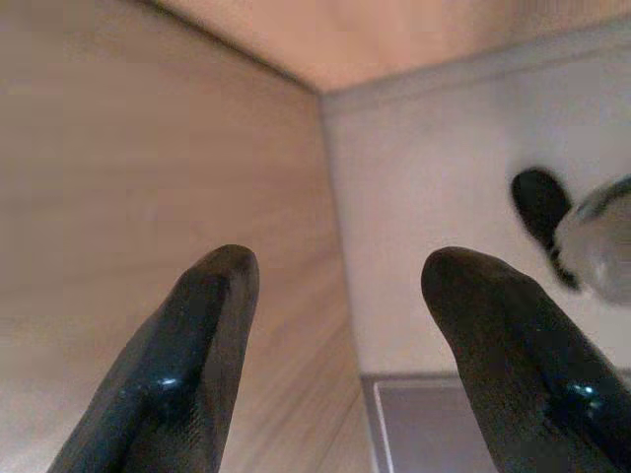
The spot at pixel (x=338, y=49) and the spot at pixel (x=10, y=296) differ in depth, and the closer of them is the spot at pixel (x=10, y=296).
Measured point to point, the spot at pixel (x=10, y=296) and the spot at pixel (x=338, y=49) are 41.9 cm apart.
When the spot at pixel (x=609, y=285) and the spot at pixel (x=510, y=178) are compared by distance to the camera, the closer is the spot at pixel (x=609, y=285).
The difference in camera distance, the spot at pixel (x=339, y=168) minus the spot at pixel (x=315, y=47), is 25.5 cm.
